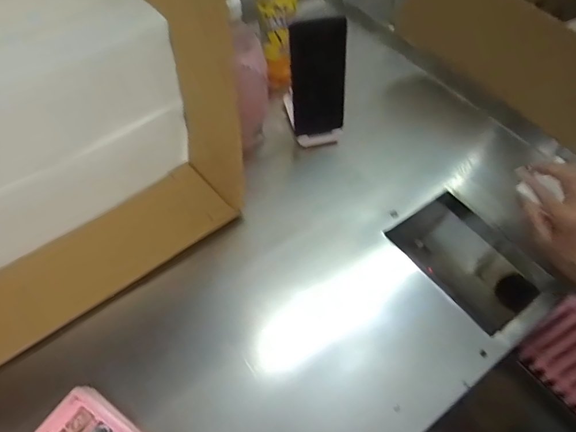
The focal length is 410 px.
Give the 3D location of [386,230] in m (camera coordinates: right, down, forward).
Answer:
(0.131, 0.019, 0.546)

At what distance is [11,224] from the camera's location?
1.447 ft

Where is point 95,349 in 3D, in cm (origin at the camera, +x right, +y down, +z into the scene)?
(-22.7, 15.7, 48.1)

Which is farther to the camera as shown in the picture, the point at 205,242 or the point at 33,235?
the point at 205,242

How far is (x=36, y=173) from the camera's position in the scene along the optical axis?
0.452 metres

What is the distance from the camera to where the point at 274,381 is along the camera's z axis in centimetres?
52.0

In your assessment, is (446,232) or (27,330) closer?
(27,330)

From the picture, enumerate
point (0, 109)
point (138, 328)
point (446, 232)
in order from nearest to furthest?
1. point (0, 109)
2. point (138, 328)
3. point (446, 232)

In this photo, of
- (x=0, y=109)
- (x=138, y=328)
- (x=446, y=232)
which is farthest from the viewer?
(x=446, y=232)

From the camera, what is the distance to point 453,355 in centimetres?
45.8

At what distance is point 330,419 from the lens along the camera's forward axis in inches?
19.74

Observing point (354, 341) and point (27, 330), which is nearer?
point (27, 330)

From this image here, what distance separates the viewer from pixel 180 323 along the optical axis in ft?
1.697

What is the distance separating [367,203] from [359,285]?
116 mm

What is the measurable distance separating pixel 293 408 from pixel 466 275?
0.349m

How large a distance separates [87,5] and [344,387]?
526 mm

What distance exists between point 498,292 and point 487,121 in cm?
27.6

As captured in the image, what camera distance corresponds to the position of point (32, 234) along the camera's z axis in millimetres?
453

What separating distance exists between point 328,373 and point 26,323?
353 millimetres

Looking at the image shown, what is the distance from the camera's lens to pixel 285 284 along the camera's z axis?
0.536 meters

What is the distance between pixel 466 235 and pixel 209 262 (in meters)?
0.416

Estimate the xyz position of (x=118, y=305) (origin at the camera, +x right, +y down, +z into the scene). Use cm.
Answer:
(-20.6, 10.9, 49.7)

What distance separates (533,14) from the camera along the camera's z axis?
54.9 cm
